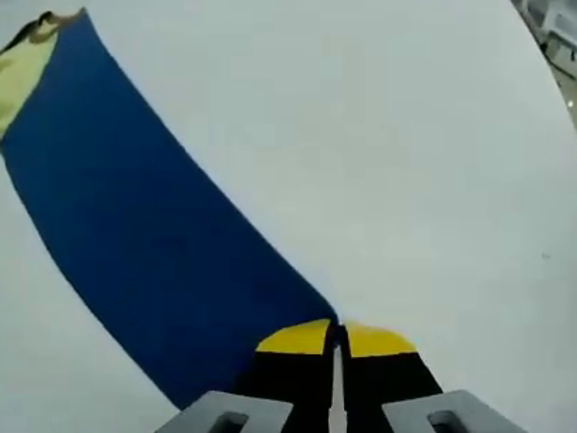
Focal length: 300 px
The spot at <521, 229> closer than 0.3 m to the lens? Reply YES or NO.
YES

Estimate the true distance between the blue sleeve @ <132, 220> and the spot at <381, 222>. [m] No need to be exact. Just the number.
0.14

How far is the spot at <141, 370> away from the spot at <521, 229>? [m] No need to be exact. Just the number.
0.23

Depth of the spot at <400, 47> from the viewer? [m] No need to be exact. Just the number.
0.22

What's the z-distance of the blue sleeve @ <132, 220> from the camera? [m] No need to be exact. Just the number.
0.15

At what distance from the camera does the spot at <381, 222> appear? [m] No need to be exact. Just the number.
0.15

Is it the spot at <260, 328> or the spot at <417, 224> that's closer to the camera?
spot at <260, 328>

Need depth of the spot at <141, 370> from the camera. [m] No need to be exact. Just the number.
0.12

